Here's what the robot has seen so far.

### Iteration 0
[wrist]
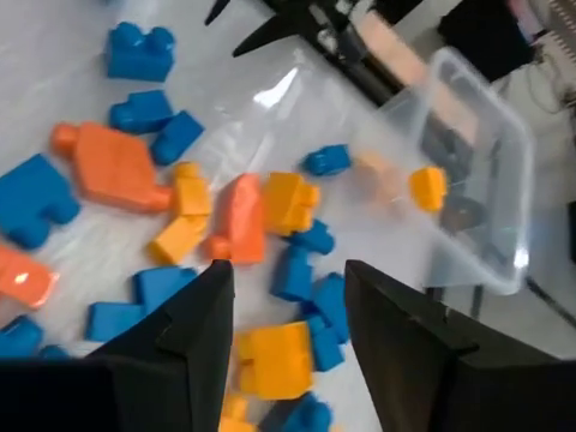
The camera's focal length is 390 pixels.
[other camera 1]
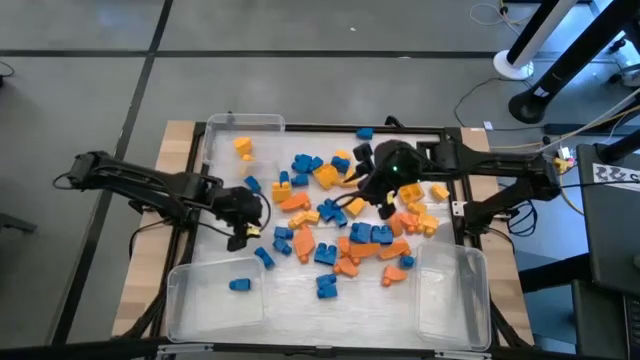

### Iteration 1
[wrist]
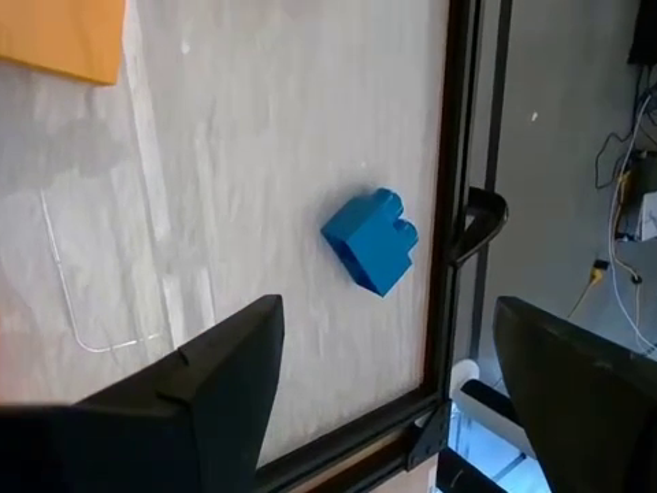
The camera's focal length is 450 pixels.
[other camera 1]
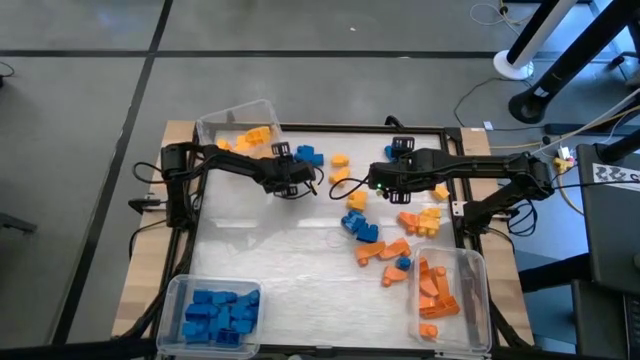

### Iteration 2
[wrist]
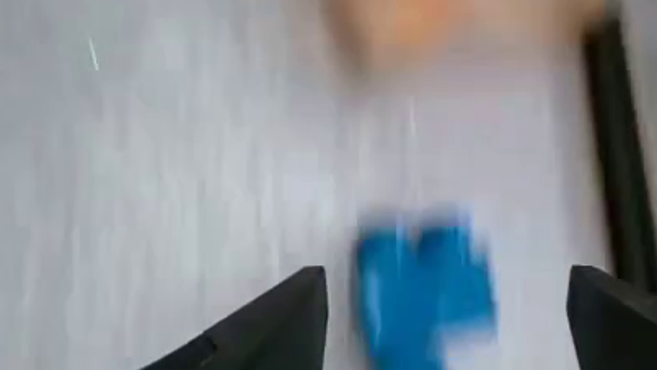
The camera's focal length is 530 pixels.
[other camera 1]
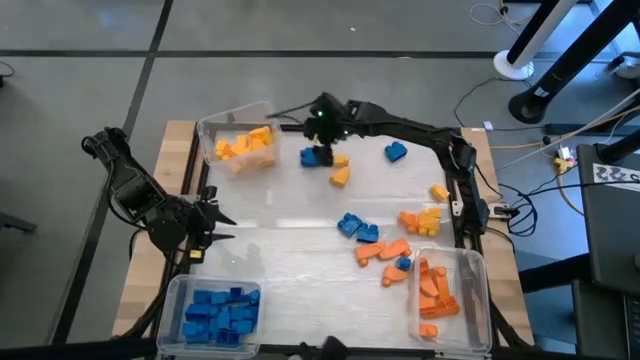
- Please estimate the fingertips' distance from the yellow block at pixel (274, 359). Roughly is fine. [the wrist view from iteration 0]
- approx. 28 cm
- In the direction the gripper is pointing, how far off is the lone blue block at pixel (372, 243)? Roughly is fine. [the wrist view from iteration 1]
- approx. 20 cm
